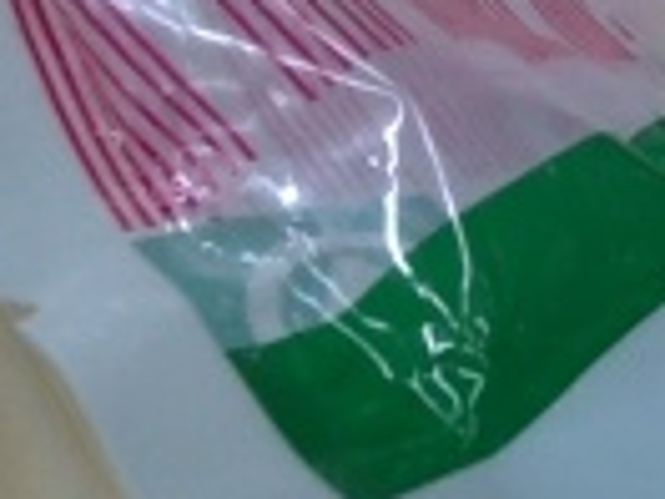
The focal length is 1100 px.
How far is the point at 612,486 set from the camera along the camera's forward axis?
0.213ft

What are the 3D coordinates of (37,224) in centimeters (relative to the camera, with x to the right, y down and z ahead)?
(-1.6, -0.2, 6.9)

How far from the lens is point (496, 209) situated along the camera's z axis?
7.0 cm

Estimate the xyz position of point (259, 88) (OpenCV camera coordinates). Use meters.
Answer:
(-0.004, -0.010, 0.071)

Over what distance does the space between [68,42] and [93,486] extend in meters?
0.19

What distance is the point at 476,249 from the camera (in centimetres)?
6.9

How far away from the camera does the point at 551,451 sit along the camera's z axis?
2.59 inches

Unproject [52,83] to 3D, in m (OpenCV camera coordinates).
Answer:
(-0.016, -0.010, 0.070)

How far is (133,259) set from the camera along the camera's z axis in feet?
0.22

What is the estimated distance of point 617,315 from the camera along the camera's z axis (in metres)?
0.07

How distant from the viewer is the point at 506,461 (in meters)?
0.07

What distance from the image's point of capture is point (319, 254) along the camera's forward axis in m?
0.07

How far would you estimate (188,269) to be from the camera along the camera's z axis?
0.07m
